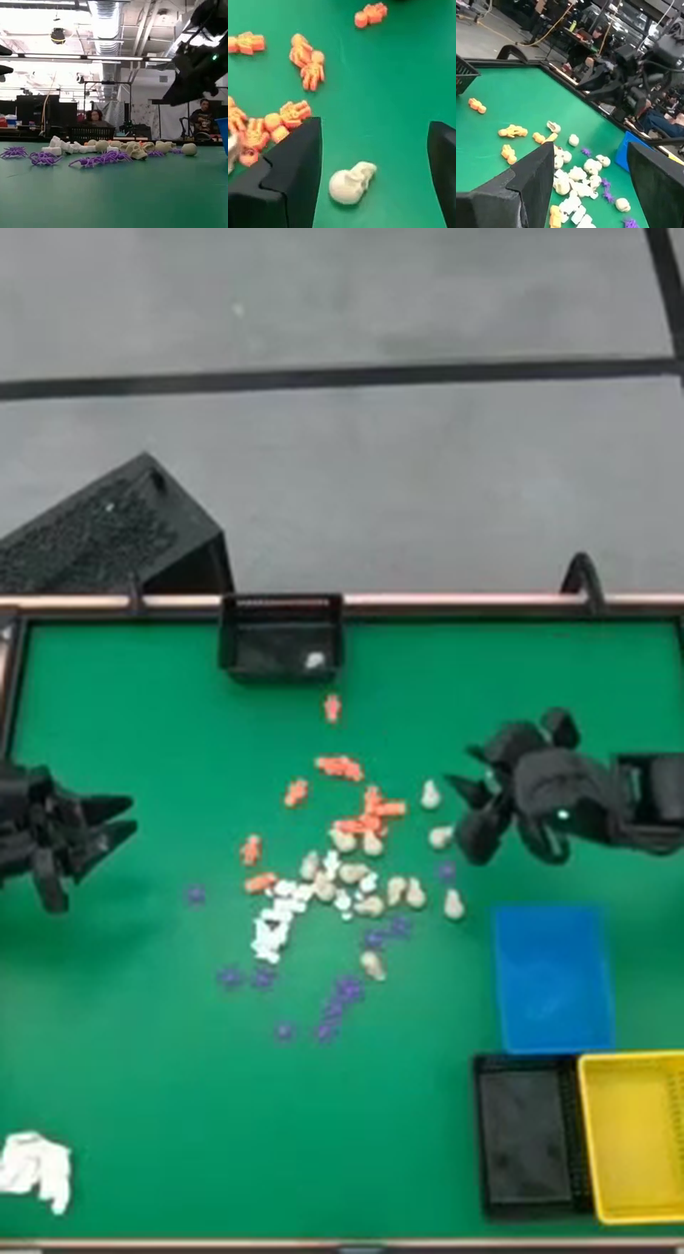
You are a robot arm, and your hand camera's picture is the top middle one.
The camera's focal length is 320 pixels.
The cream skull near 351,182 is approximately 2.3 cm in width.
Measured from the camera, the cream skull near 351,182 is 19.4 cm away.
